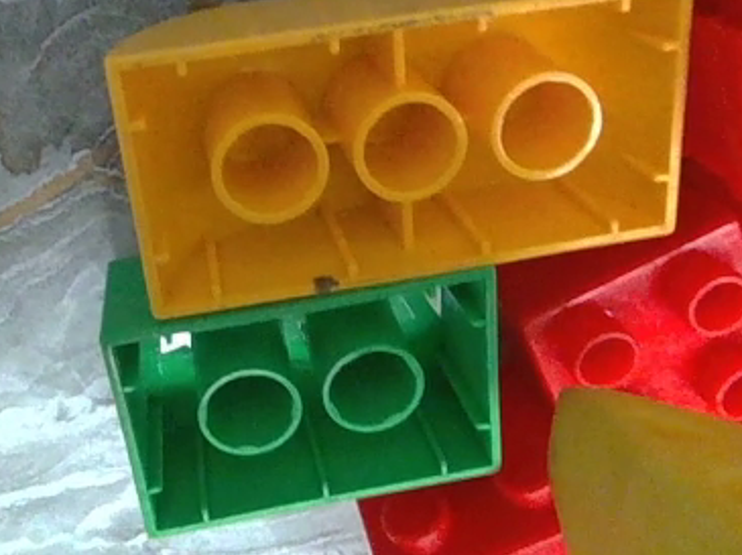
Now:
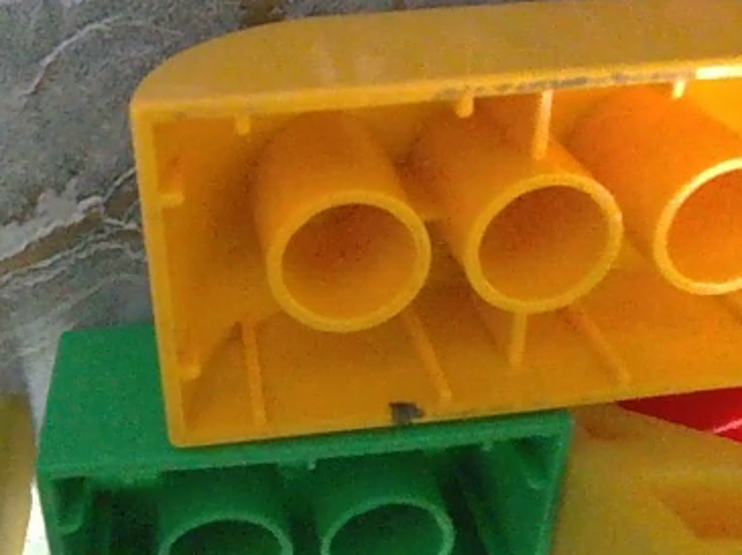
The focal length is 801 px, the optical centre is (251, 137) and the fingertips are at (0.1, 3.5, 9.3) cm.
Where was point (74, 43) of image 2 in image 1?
[65, 29]
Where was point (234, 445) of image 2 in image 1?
[202, 315]
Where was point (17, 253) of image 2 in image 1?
[26, 197]
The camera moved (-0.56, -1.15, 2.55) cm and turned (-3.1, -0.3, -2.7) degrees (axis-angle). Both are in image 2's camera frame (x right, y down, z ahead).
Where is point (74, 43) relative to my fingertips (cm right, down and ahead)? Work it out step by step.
In image 1: (65, 29)
Lens distortion: small
Without the rotation = (65, 29) rotated by (3.1, 0.3, 2.7) degrees = (74, -24)
Shift in y = -24 - 43 = -67 px
Pixels from centre = -24 - 137 = -161 px
Depth = (focal length * move down - pixels from centre * move ahead) / shift = (801 * (-1.15) - (-161) * 2.55) / (-67) = (-921.15 - (-410.55)) / (-67) = -510.6 / (-67) = 7.6 cm
Right of the camera = (x - centre x) * depth / focal length = (74 - 251) * 7.6 / 801 = -1.7 cm
Down from the camera = (y - centre y) * depth / focal length = (43 - 137) * 7.6 / 801 = -0.9 cm
From the fingertips = (right, down, depth) - fingertips = (-1.7, -0.9, 7.6) - (0.1, 3.5, 9.3) = (-1.8, -4.4, -1.7) cm
Would the fingertips close on that exact spot? no
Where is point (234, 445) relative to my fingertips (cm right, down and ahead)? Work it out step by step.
In image 1: (202, 315)
Lens distortion: small
Without the rotation = (202, 315) rotated by (3.1, 0.3, 2.7) degrees = (199, 268)
Shift in y = 268 - 445 = -177 px
Pixels from centre = 268 - 137 = 131 px
Depth = (focal length * move down - pixels from centre * move ahead) / shift = (801 * (-1.15) - 131 * 2.55) / (-177) = (-921.15 - 334.05) / (-177) = -1255.2 / (-177) = 7.1 cm
Right of the camera = (x - centre x) * depth / focal length = (234 - 251) * 7.1 / 801 = -0.2 cm
Down from the camera = (y - centre y) * depth / focal length = (445 - 137) * 7.1 / 801 = 2.7 cm
From the fingertips = (right, down, depth) - fingertips = (-0.2, 2.7, 7.1) - (0.1, 3.5, 9.3) = (-0.3, -0.8, -2.2) cm
Would the fingertips close on that exact spot? maybe
